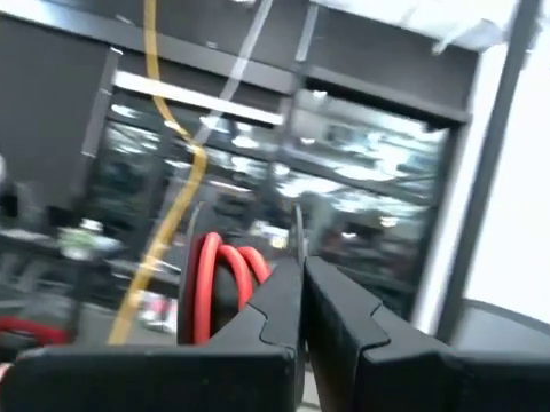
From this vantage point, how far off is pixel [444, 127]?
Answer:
Roughly 3.54 m
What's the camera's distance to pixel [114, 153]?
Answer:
Roughly 3.27 m
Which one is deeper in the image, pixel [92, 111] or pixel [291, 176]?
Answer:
Pixel [291, 176]
